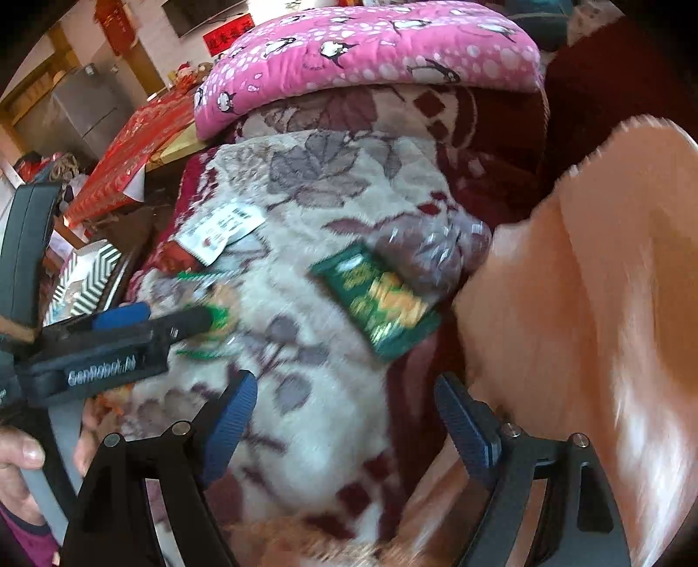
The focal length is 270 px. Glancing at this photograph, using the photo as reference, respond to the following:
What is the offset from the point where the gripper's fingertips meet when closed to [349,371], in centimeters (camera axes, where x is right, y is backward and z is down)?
(0.2, -4.4, 1.0)

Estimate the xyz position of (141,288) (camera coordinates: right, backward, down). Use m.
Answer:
(-0.238, -0.247, -0.014)

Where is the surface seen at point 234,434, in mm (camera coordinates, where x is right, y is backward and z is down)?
(-40, -83, 48)

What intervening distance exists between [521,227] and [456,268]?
5.6 centimetres

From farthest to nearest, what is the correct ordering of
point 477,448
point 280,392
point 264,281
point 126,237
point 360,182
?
point 126,237, point 360,182, point 264,281, point 280,392, point 477,448

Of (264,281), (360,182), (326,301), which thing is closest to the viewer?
(326,301)

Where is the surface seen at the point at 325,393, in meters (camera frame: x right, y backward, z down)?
(-0.012, -0.168, 0.060)

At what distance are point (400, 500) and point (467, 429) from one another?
0.108m

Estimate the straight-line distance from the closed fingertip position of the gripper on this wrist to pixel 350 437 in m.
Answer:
0.056

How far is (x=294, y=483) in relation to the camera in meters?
0.143

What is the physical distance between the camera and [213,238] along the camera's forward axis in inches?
8.81

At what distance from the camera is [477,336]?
0.137 meters

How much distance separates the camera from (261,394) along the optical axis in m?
0.172

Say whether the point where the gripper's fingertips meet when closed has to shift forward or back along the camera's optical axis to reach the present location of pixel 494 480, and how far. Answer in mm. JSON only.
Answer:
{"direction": "back", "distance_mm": 76}

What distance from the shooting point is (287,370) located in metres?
0.179

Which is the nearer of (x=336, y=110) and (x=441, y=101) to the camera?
(x=441, y=101)

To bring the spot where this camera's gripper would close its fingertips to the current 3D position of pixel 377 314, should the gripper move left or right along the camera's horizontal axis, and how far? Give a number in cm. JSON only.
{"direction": "right", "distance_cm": 2.1}

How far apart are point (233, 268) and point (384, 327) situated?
14.8 cm

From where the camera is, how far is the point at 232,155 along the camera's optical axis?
12.28 inches

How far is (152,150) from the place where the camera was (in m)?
0.493

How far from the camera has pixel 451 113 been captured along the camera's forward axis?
234mm

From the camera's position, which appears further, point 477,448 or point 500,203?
point 500,203

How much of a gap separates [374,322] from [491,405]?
0.091 metres

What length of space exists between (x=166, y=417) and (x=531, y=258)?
29.0 cm

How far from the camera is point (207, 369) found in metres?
0.187

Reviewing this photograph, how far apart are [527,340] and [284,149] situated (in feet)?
1.039

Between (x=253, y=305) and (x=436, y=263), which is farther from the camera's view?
(x=253, y=305)
